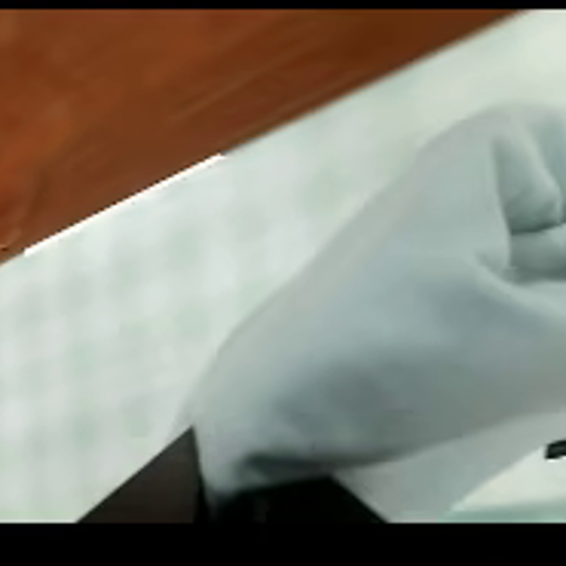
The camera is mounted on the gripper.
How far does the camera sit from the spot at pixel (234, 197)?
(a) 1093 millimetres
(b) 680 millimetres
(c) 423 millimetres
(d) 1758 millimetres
b
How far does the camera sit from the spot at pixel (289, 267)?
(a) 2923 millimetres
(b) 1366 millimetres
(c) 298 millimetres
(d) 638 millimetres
d
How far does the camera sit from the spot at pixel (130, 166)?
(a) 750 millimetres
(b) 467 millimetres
a
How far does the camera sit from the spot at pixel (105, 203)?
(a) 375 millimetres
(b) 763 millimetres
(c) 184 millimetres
b
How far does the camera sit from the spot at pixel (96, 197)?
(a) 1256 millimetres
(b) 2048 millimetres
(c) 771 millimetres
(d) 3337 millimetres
c
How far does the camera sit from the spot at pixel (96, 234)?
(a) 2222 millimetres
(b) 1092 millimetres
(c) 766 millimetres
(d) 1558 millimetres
c
